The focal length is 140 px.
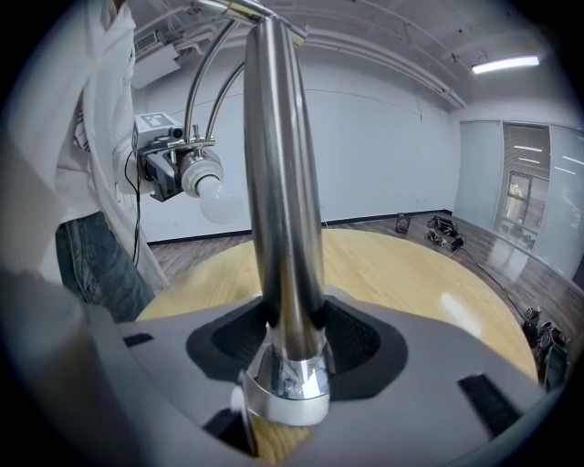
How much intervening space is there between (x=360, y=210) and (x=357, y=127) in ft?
4.74

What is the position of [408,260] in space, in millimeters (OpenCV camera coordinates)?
(241, 66, 234)

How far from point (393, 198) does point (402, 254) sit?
9.133ft

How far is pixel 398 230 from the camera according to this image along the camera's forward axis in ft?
6.24

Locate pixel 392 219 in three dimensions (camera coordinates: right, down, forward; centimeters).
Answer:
(201.5, -19.6, 241.5)

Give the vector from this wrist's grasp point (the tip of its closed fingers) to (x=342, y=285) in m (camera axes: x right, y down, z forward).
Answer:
(0.087, 0.036, 0.097)

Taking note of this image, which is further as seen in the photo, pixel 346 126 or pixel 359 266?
pixel 346 126

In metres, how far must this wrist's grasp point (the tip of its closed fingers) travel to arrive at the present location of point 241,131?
2.38

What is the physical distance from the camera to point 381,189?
225.0cm

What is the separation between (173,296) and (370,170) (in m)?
2.74

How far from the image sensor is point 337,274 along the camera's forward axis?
0.23 m

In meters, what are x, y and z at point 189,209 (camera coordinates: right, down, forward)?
(-1.781, -0.341, 2.041)

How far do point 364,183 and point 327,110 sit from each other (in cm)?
136.3

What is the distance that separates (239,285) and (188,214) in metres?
2.56

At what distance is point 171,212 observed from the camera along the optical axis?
2.01 m

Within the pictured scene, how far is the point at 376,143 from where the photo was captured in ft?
6.41

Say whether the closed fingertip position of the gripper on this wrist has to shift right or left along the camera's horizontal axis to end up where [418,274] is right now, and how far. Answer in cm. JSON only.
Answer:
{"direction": "right", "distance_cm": 23.7}

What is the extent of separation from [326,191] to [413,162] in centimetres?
201.9

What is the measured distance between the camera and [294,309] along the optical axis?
0.07 m

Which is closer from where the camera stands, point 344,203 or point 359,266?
point 359,266

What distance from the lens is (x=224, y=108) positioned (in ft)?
5.21

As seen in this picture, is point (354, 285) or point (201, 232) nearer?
point (354, 285)

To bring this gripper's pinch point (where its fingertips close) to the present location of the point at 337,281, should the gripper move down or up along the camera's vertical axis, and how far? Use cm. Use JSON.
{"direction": "down", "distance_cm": 3.3}

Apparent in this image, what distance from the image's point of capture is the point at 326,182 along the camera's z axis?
2156 mm

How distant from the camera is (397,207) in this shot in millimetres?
2399
